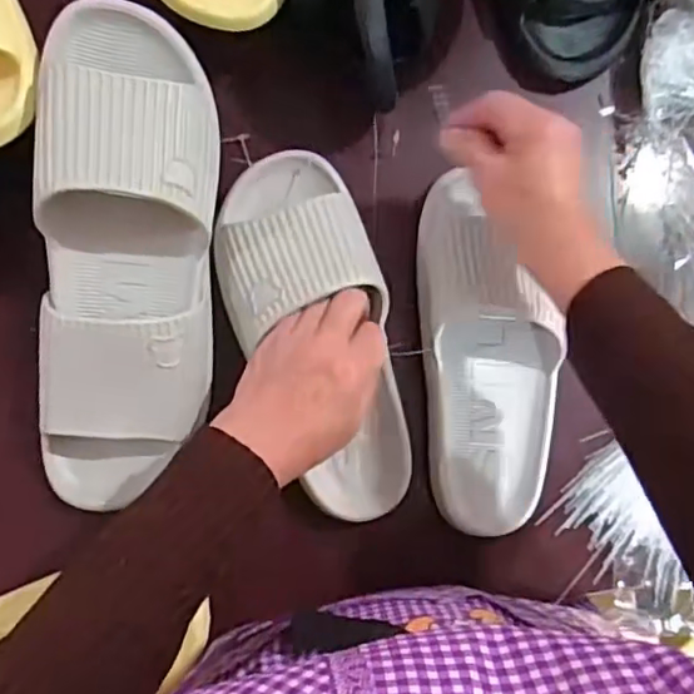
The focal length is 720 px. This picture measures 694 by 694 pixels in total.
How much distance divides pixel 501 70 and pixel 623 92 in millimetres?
97

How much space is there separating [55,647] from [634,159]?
0.51m

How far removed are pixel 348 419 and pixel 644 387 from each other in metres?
0.16

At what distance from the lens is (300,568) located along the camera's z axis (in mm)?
483

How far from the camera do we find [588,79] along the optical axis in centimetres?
56.1

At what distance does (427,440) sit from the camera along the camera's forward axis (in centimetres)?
51.3

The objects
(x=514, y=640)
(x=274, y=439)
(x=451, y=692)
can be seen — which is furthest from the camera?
(x=274, y=439)

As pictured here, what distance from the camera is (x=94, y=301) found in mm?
454

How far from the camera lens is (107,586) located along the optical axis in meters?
0.36

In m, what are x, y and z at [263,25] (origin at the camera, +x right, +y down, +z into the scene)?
(-0.056, -0.217, 0.487)

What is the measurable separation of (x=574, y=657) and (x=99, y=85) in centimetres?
39.8

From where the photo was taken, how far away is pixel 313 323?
0.45 metres

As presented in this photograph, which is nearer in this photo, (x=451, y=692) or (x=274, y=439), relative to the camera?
(x=451, y=692)

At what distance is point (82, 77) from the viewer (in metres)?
0.43

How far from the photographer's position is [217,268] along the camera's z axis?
1.631ft

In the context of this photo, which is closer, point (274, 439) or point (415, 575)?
point (274, 439)

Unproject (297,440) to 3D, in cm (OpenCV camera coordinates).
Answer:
(-2.9, 5.4, 41.6)

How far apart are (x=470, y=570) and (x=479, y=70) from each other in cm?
37.3

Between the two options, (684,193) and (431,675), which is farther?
(684,193)

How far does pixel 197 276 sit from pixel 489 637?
11.77 inches

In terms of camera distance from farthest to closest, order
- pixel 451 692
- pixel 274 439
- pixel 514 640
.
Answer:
pixel 274 439 → pixel 514 640 → pixel 451 692

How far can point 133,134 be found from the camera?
43.8 centimetres

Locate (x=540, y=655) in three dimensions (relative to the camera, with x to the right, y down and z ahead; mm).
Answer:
(69, 109, 255)
